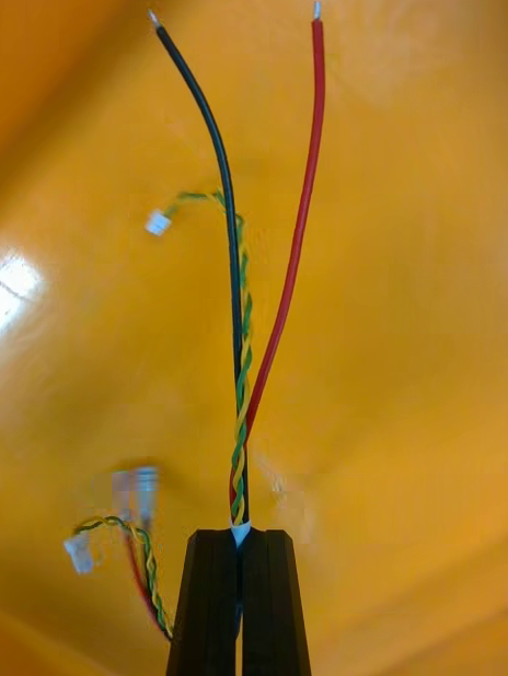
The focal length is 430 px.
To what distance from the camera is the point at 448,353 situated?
0.148 meters

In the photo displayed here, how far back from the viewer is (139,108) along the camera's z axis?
0.114 meters

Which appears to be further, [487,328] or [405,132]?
[487,328]

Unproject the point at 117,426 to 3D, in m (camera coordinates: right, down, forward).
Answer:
(-0.048, 0.031, 0.152)

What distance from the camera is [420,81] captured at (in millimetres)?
116

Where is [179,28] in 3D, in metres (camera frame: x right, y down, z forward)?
(-0.019, -0.079, 0.108)

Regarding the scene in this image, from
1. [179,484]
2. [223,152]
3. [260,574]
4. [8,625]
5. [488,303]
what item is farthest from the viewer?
[8,625]

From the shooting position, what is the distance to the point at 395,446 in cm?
16.2

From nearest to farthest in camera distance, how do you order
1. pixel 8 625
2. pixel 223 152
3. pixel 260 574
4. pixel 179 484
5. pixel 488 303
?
pixel 260 574 → pixel 223 152 → pixel 488 303 → pixel 179 484 → pixel 8 625

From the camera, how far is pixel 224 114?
0.381ft

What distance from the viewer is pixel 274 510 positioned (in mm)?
170

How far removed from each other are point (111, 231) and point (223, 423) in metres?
0.075

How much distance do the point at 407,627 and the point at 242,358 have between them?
0.524 feet

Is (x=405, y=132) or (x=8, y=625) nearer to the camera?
(x=405, y=132)

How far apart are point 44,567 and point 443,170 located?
209mm

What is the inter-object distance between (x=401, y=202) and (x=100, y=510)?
153 mm

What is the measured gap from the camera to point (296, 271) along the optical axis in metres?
0.134

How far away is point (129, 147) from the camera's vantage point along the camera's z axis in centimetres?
11.8

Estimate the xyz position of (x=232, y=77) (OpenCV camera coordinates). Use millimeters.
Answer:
(-6, -69, 113)

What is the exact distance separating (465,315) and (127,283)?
0.359 feet

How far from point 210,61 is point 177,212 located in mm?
40

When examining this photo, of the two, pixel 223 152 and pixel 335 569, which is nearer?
pixel 223 152

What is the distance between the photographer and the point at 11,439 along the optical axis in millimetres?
152
